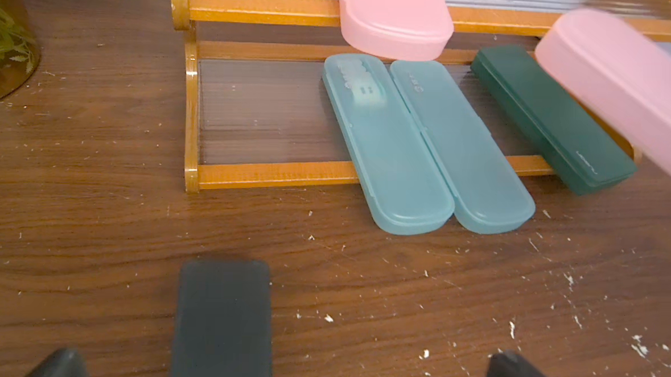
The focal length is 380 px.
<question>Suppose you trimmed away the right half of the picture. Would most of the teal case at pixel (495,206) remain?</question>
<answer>No.</answer>
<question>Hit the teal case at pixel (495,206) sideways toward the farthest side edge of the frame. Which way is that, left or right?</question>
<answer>Left.</answer>
